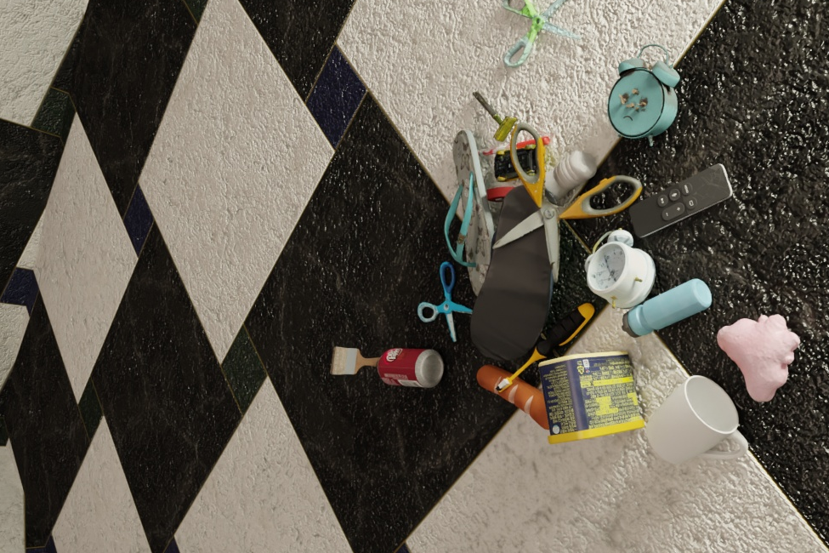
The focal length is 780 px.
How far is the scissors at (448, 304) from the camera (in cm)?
130.0
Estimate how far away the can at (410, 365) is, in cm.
132.1
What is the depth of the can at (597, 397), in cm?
102.5
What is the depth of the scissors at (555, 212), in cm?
106.6
